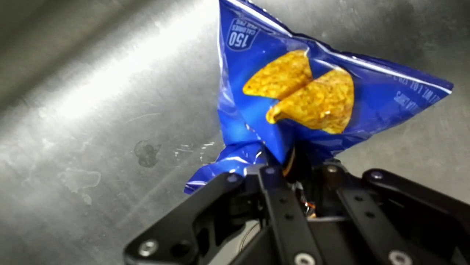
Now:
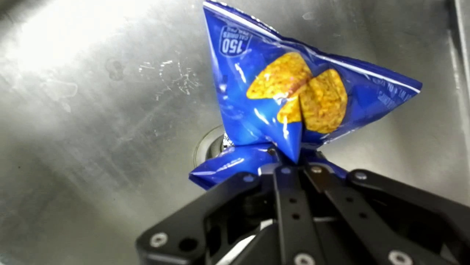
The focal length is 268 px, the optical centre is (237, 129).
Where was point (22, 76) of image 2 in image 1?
[37, 166]
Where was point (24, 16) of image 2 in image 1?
[42, 99]
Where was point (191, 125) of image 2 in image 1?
hidden
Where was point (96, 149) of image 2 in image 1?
[120, 246]
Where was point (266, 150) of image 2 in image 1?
moved
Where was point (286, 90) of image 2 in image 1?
moved
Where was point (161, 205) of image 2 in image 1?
out of view
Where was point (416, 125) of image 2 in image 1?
out of view
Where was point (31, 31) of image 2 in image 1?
[49, 116]
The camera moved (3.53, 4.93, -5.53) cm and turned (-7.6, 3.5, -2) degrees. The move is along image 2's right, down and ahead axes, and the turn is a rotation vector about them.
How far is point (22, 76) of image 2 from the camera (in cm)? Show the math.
In image 1: (37, 166)
Lens distortion: small
With the camera's turn undone = (37, 166) rotated by (7.6, -3.5, 2) degrees = (11, 124)
Shift in y = 124 - 76 = 48 px
Pixels from centre = 124 - 129 = -5 px
Depth = (focal length * move down - pixels from centre * move ahead) / shift = (268 * 4.93 - (-5) * (-5.53)) / 48 = (1321.24 - 27.65) / 48 = 1293.59 / 48 = 26.9 cm
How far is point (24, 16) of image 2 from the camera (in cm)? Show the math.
In image 1: (42, 99)
Lens distortion: small
With the camera's turn undone = (42, 99) rotated by (7.6, -3.5, 2) degrees = (12, 52)
Shift in y = 52 - 16 = 36 px
Pixels from centre = 52 - 129 = -77 px
Depth = (focal length * move down - pixels from centre * move ahead) / shift = (268 * 4.93 - (-77) * (-5.53)) / 36 = (1321.24 - 425.81) / 36 = 895.43 / 36 = 24.9 cm
